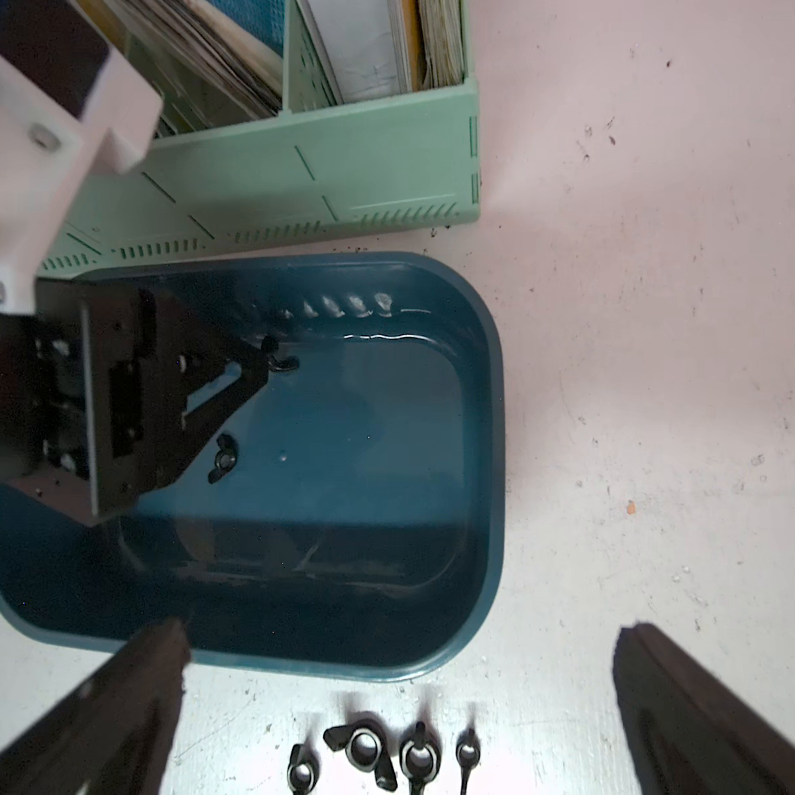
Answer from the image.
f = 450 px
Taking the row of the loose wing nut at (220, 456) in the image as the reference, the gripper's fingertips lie below it.
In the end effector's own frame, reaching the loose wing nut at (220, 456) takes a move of 0.11 m to the left, 0.06 m down and 0.15 m forward.
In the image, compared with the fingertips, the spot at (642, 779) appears lower.
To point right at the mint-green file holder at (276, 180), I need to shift 0.07 m to the left and 0.08 m up.
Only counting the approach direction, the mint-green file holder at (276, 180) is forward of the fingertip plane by 0.19 m.
